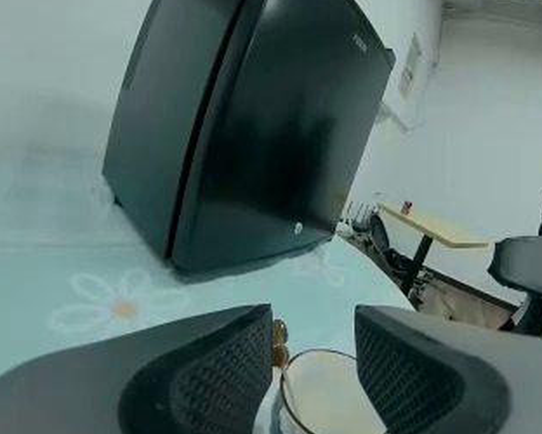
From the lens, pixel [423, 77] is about 229.7 cm away.
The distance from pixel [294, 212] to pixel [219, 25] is 30.7 cm.
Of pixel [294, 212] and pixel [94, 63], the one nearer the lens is pixel [294, 212].
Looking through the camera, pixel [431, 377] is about 6.3 cm away.
